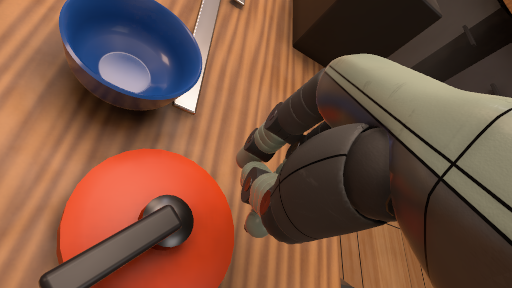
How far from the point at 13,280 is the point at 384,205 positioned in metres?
0.213

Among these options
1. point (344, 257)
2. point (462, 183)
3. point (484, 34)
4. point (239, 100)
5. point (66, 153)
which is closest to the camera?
point (462, 183)

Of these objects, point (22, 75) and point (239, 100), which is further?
point (239, 100)

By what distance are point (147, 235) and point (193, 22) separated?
10.83 inches

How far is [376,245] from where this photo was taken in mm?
1545

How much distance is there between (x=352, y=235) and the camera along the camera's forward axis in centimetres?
147.8

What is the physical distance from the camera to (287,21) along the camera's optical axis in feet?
1.650

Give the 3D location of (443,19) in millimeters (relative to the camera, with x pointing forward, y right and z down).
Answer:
(2157, 1286, -854)

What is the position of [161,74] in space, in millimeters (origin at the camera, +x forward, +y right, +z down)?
(298, -90, -66)

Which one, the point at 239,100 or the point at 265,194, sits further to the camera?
the point at 239,100

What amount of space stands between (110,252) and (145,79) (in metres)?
0.171

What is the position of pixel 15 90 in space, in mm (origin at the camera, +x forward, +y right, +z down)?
(231, -177, -39)

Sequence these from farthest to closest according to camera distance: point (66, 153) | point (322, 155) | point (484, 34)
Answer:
point (484, 34) → point (66, 153) → point (322, 155)

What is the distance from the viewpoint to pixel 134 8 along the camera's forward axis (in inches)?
11.02

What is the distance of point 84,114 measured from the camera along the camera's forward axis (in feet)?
0.827

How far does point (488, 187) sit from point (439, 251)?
0.67 inches

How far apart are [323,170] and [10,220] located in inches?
8.05

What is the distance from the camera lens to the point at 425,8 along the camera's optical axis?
0.408 m

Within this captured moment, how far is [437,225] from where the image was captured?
6.7 centimetres

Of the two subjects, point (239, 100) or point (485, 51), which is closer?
point (239, 100)

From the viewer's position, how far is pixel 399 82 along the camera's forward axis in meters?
0.098

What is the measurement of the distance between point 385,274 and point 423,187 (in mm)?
1647

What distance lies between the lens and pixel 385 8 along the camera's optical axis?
41.2cm
